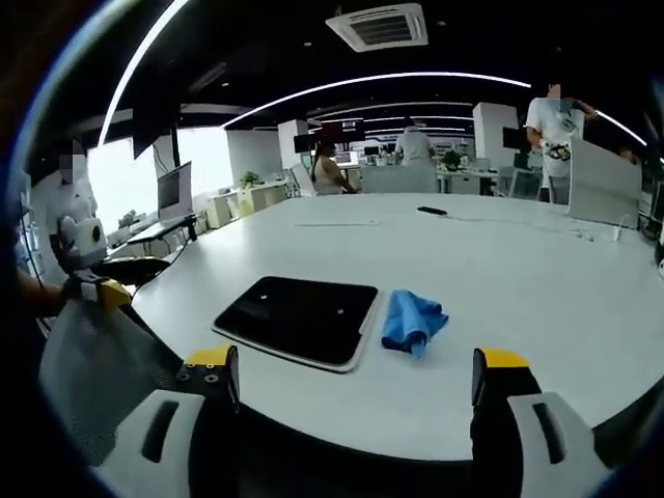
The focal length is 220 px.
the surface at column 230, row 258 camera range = 53.8 centimeters
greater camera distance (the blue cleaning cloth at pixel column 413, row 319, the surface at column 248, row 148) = the surface at column 248, row 148
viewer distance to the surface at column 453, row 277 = 33.5 centimeters
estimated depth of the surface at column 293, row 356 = 22.3 centimeters
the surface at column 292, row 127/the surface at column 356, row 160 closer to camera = the surface at column 356, row 160
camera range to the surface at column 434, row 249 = 44.4 centimeters
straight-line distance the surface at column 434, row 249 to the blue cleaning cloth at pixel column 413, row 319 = 26.6 centimeters
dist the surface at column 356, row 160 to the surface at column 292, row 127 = 341.4 centimeters
